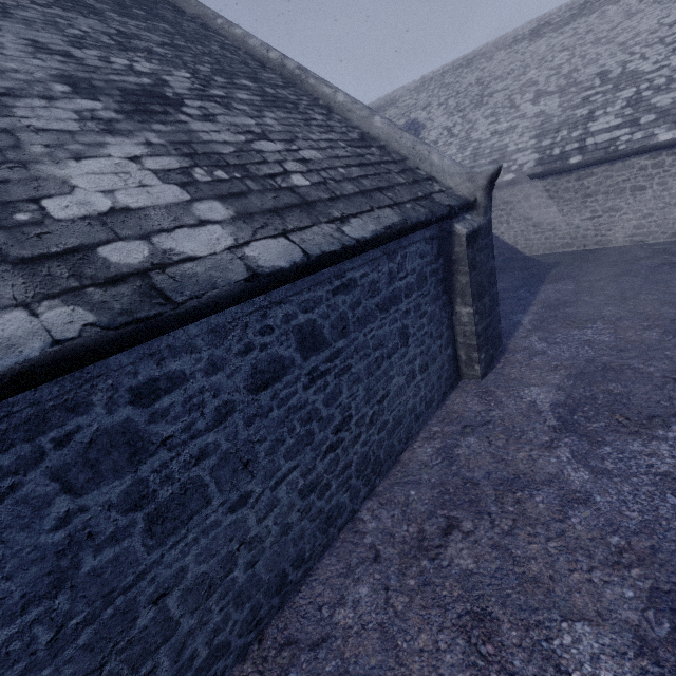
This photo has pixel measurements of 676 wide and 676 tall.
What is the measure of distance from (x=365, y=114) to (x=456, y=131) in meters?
11.8

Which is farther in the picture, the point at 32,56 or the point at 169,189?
the point at 32,56

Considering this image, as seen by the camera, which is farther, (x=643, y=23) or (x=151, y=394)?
(x=643, y=23)

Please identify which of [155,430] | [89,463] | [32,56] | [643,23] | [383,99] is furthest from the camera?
[383,99]

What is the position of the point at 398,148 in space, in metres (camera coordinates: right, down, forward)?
(1.02, -3.19, 5.68)

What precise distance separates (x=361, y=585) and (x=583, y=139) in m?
14.4

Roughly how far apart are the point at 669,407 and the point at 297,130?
606 cm

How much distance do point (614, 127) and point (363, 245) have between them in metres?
12.6

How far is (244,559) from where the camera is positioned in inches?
109

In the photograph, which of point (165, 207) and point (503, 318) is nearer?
point (165, 207)

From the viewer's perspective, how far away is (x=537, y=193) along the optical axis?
40.1 ft

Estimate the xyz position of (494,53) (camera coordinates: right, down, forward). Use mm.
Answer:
(7425, -13475, 16000)

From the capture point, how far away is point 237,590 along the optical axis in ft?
8.93

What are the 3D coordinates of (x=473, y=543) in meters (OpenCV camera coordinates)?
(1.29, 1.95, 3.21)

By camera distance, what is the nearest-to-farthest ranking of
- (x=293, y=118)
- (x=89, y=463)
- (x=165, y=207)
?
1. (x=89, y=463)
2. (x=165, y=207)
3. (x=293, y=118)

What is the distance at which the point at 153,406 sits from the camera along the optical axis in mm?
2186

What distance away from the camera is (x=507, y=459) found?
13.3 feet

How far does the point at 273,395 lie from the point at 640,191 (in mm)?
13535

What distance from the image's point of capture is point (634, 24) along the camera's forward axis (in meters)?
12.0

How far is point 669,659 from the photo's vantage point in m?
2.20

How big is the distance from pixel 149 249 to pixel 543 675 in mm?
3923

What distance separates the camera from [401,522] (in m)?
3.60

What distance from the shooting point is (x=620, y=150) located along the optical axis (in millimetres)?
10336
